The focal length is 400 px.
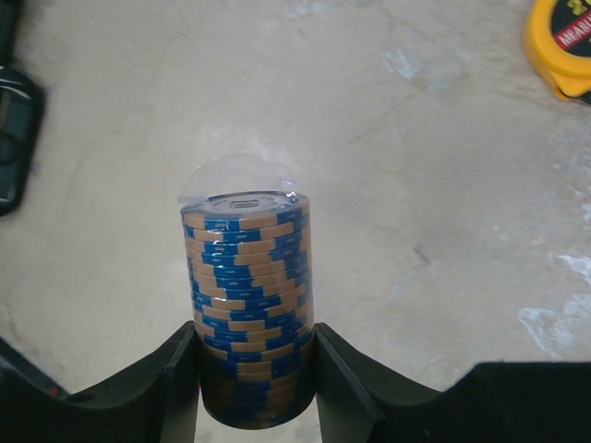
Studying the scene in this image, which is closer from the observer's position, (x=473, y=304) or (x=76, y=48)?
(x=473, y=304)

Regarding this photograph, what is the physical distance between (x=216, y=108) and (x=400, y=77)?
0.422ft

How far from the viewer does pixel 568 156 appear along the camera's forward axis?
0.23 meters

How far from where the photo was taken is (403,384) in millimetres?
81

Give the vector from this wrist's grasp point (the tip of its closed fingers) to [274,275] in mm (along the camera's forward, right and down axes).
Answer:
(-35, 8, -23)

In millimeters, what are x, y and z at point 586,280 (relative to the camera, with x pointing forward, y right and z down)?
(226, 156, 32)

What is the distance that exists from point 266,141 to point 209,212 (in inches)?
6.91

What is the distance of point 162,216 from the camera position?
312mm

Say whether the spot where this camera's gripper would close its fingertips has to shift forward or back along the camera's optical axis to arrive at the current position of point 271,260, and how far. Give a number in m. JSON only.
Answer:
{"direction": "back", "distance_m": 0.036}

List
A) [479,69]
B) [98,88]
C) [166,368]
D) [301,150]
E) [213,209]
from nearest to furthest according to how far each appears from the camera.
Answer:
[166,368] < [213,209] < [479,69] < [301,150] < [98,88]

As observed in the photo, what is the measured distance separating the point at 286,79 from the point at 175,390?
23.6 cm

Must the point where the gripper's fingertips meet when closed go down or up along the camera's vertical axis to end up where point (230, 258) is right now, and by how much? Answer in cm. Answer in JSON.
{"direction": "up", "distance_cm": 2.8}

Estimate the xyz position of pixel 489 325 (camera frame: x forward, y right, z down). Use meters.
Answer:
(0.242, 0.113, 0.061)

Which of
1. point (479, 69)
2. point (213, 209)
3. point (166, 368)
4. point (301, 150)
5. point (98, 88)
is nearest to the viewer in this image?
point (166, 368)

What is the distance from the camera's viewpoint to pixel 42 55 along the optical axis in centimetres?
34.5

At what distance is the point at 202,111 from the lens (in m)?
0.29

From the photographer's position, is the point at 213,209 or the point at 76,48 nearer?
the point at 213,209

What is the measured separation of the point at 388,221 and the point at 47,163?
0.997ft

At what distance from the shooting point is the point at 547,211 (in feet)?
0.75

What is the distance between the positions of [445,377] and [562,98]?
170 mm

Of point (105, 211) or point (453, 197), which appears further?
point (105, 211)

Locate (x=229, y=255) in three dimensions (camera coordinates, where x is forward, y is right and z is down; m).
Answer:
(0.107, -0.018, 0.009)

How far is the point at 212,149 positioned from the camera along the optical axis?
0.964 ft

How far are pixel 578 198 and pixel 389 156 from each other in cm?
10.2

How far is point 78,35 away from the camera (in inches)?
13.00

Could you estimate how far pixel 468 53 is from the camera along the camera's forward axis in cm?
23.8

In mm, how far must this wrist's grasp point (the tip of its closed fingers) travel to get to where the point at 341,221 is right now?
134
